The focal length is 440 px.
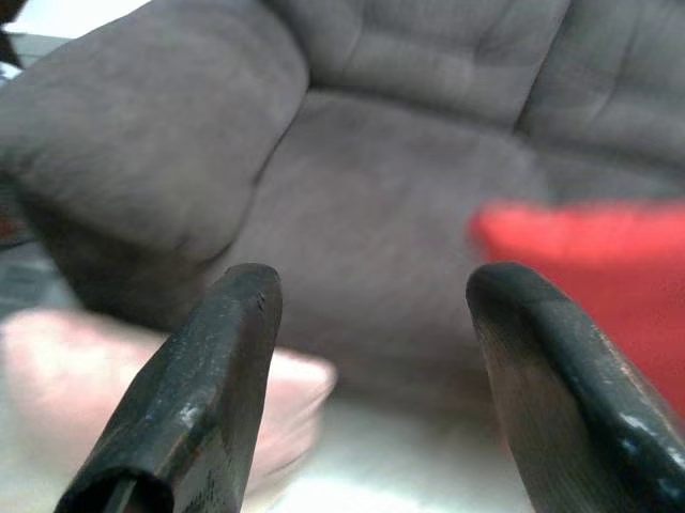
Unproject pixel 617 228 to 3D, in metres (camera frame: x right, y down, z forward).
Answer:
(0.178, -0.017, 0.284)

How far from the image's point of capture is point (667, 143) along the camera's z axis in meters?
0.87

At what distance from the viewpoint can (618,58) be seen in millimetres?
833

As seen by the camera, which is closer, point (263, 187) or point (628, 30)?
point (263, 187)

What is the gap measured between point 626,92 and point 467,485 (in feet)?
2.70

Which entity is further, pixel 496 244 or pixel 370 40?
pixel 370 40

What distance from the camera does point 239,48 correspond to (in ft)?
2.00

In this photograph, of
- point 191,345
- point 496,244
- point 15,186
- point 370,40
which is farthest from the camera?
point 370,40

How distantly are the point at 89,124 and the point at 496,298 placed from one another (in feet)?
1.43

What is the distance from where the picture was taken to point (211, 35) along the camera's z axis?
0.58 metres

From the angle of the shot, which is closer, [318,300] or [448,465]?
[318,300]

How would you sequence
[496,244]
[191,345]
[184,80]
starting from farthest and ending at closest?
[184,80]
[496,244]
[191,345]

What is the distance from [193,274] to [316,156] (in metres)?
0.24

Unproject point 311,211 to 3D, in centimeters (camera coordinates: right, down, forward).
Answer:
(-4.5, -5.4, 54.8)

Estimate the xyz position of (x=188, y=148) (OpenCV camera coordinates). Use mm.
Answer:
(-165, -110, 447)

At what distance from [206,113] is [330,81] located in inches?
15.71

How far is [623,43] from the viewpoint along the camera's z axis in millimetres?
822

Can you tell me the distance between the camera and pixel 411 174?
61.7cm

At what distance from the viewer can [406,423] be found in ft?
2.77

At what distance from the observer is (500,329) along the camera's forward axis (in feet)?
0.28

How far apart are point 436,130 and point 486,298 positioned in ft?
2.28

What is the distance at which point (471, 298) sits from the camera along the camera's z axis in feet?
0.33

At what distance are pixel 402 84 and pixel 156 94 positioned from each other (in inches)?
20.42
